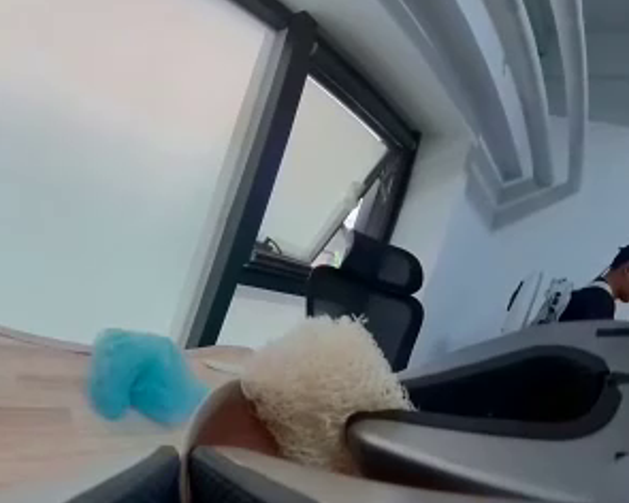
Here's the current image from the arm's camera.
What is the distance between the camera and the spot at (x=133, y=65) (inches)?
Approximately 27.0 in
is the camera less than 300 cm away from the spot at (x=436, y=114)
Yes
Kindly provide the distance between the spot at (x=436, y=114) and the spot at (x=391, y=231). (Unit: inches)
Approximately 22.4 in
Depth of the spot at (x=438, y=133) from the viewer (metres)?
Approximately 1.619 m
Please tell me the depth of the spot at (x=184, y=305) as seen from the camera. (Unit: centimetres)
Approximately 97.8 cm
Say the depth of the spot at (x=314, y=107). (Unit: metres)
Approximately 1.294 m
